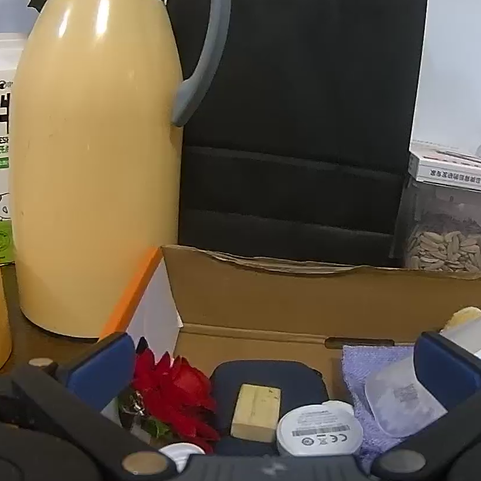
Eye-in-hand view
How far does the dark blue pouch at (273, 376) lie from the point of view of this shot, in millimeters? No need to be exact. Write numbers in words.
two hundred forty-eight millimetres

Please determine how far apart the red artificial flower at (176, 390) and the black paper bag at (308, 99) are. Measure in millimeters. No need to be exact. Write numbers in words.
three hundred millimetres

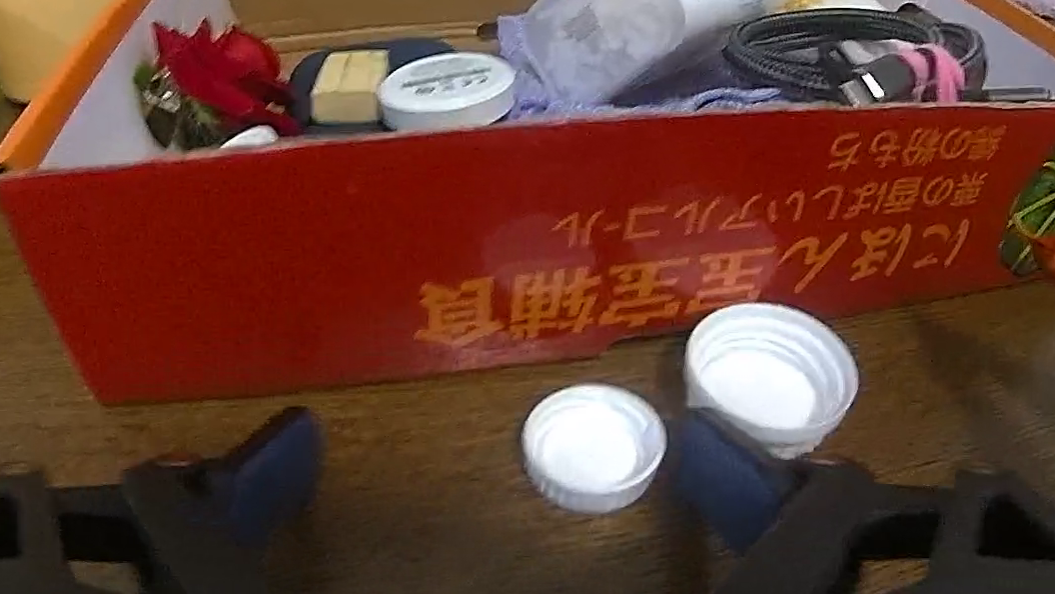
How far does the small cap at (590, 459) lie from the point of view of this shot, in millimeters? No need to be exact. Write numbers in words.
one hundred fifty-one millimetres

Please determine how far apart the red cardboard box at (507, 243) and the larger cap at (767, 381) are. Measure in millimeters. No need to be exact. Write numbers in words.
sixty-eight millimetres

